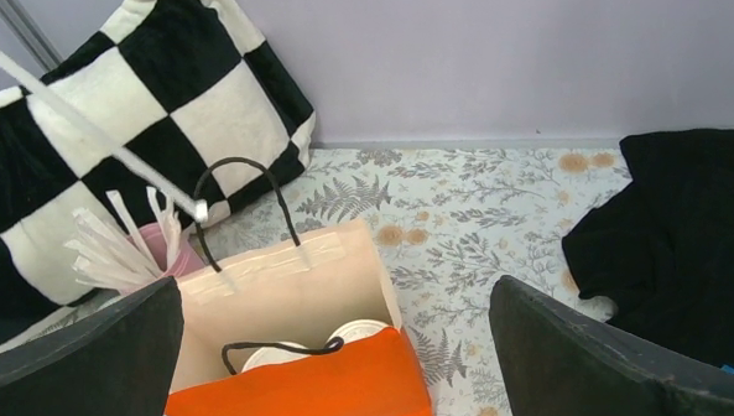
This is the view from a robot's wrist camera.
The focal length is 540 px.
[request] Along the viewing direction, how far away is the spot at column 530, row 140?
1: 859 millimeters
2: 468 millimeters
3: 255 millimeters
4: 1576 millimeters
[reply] 1: 859 millimeters
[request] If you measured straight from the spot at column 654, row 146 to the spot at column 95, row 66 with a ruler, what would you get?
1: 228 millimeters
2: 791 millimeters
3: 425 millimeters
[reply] 2: 791 millimeters
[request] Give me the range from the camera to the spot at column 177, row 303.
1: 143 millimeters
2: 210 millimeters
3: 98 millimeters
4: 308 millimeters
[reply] 1: 143 millimeters
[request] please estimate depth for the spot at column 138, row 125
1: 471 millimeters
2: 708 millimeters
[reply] 2: 708 millimeters
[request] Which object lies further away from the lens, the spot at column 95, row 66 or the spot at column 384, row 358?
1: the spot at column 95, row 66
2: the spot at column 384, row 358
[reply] 1: the spot at column 95, row 66
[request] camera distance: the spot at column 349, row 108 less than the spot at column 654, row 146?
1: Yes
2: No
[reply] 2: No
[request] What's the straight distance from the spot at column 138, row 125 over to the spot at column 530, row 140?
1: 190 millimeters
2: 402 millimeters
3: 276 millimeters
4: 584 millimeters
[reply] 4: 584 millimeters
